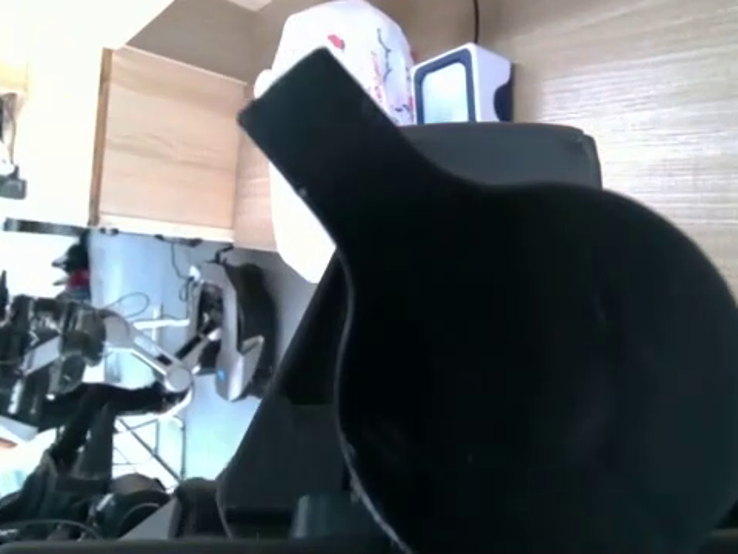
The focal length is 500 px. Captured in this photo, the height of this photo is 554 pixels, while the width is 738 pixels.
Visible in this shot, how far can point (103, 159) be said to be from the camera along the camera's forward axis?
902mm

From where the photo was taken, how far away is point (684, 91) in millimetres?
399

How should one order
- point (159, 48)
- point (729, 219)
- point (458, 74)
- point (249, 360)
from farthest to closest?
1. point (249, 360)
2. point (159, 48)
3. point (458, 74)
4. point (729, 219)

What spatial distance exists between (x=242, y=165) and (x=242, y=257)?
4.320 ft

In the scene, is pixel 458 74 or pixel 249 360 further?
pixel 249 360

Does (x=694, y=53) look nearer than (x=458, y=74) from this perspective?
Yes

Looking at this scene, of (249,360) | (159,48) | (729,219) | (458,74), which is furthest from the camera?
(249,360)

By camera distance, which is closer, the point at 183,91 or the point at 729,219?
the point at 729,219

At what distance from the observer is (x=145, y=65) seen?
0.915 m

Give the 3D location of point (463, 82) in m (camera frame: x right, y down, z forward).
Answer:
(0.099, -0.201, 0.510)

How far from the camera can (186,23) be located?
0.927 meters

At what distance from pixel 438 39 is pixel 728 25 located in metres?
0.343

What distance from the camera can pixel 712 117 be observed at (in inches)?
14.99

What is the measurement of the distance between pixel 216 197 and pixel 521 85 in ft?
2.224

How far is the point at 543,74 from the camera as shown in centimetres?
50.8

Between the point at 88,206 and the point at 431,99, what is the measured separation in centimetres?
66.6

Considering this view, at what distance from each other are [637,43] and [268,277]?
6.414 feet

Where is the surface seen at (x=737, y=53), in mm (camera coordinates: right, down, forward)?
(290, -176, 369)

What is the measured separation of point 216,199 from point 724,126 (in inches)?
34.27

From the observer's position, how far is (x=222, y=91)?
999 millimetres

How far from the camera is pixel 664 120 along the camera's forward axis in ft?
1.344

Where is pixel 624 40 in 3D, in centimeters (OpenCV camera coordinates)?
(23.6, -21.8, 44.2)

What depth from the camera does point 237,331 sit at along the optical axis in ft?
6.832
